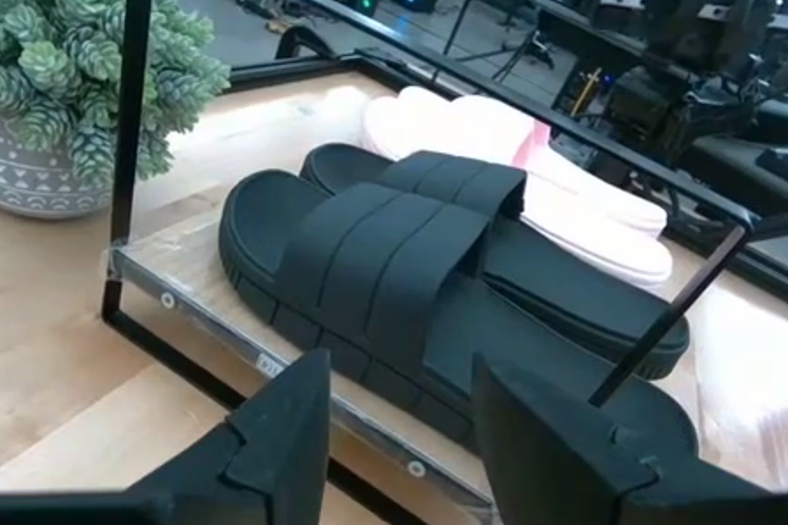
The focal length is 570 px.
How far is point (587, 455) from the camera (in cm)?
6.6
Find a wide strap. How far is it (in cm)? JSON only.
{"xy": [379, 243], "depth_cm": 24.0}
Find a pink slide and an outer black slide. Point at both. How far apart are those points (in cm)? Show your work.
Pink slide: at (602, 223), depth ≈ 40.3 cm
Outer black slide: at (348, 264), depth ≈ 23.4 cm
Offset in the image plane ≈ 18.2 cm
Depth offset = 40.3 − 23.4 = 16.9 cm
Distance = √(offset in the image plane² + depth offset²) = √(18.2² + 16.9²) = 24.8 cm
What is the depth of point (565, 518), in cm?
7.1
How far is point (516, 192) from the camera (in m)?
0.343
